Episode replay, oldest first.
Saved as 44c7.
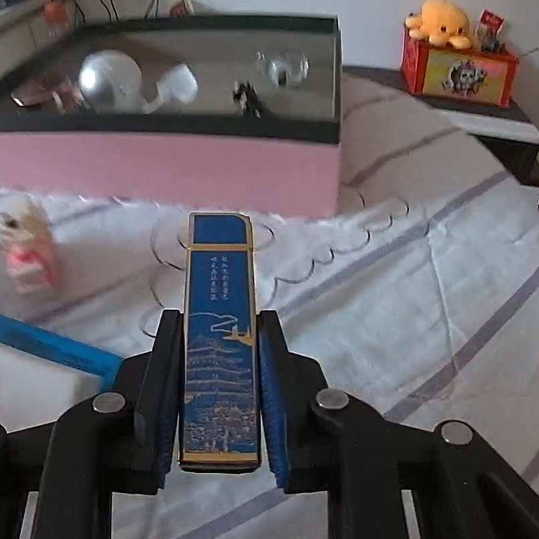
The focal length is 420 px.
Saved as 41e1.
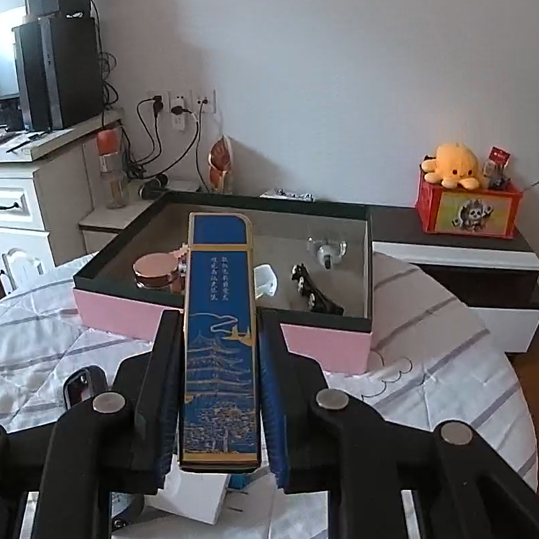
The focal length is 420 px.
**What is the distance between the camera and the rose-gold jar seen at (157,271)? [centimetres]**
39.3 cm

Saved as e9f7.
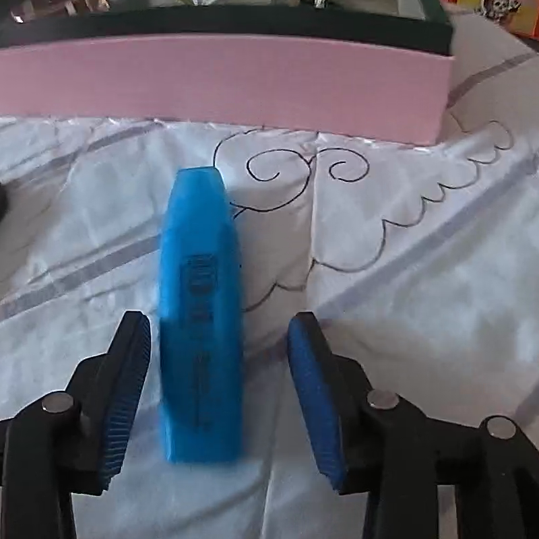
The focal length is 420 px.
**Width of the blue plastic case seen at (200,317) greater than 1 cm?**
yes

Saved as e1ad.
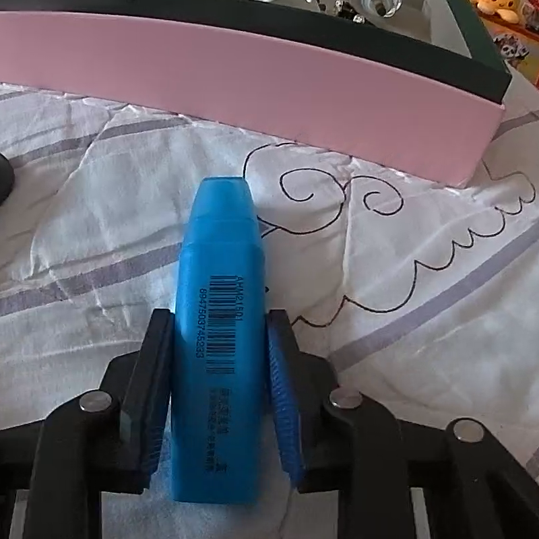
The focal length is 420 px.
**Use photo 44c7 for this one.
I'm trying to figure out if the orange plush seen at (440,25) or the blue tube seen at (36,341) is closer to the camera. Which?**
the blue tube

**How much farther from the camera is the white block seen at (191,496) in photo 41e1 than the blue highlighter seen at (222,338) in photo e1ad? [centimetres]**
10.8 cm

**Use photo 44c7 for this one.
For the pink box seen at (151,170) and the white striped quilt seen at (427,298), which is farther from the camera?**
the pink box

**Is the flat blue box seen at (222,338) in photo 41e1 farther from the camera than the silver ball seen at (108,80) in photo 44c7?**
no

